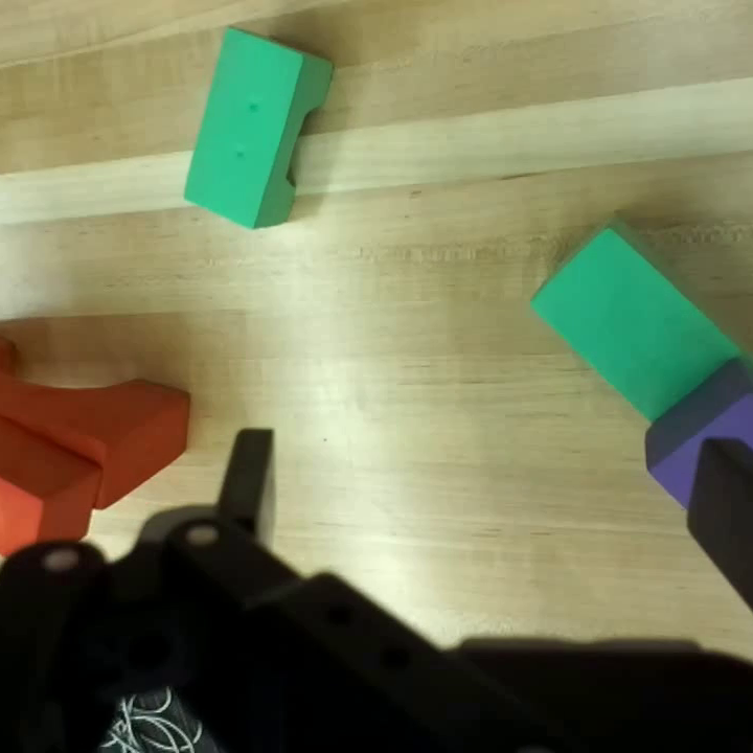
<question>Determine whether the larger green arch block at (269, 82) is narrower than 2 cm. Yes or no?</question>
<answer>No.</answer>
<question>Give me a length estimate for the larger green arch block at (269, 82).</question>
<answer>Approx. 7.4 cm.</answer>
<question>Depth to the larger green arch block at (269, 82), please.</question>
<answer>Approx. 31.4 cm.</answer>
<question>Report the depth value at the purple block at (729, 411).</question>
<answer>Approx. 21.5 cm.</answer>
